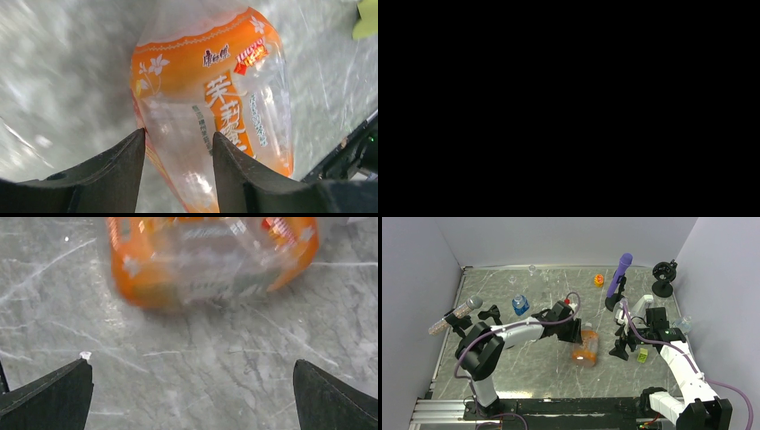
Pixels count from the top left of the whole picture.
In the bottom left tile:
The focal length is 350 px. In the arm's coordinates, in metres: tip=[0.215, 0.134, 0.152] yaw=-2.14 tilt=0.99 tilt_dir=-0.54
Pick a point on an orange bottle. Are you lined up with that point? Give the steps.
Orange bottle: pixel (206, 220)
Spot straight below the gripper: (207, 369)
Gap right in the image ≈ 0.003 m
Gap up in the image ≈ 0.098 m
Image right, in the arm's axes = (cos(yaw), sin(yaw)) = (cos(-2.14), sin(-2.14)) = (-0.539, -0.842)
Image up, in the arm's axes = (-sin(yaw), cos(yaw)) = (0.842, -0.539)
Move = gap right × image right + gap up × image up = 0.003 × (-0.539, -0.842) + 0.098 × (0.842, -0.539) = (0.081, -0.055) m
Target = tip + move = (0.215, 0.134) + (0.081, -0.055) = (0.296, 0.079) m
Length of the move = √(0.081² + (-0.055)²) = 0.098 m
Lined up (within 0.02 m)? 0.098 ≥ 0.02, so no
